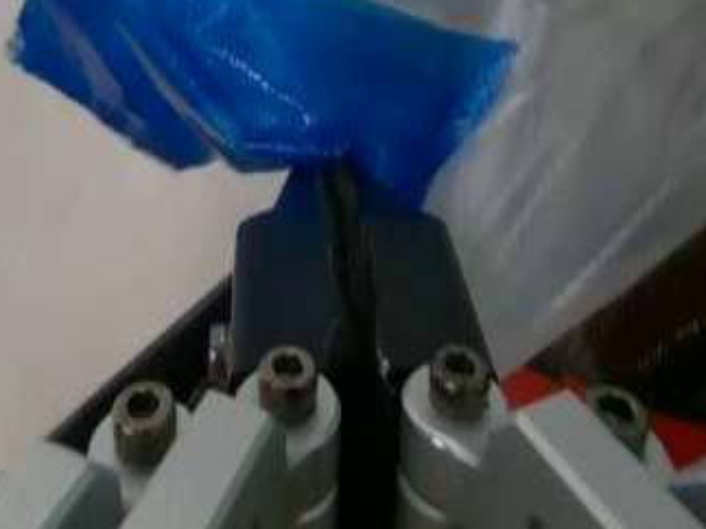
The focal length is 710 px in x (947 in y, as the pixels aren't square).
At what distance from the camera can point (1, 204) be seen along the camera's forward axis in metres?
0.485

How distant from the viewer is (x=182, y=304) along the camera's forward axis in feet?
1.847

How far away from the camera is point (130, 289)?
0.543 meters

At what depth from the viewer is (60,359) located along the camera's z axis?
0.533m

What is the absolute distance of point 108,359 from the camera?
54.9 cm

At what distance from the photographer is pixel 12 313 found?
0.509m

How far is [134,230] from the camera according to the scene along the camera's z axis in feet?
1.745
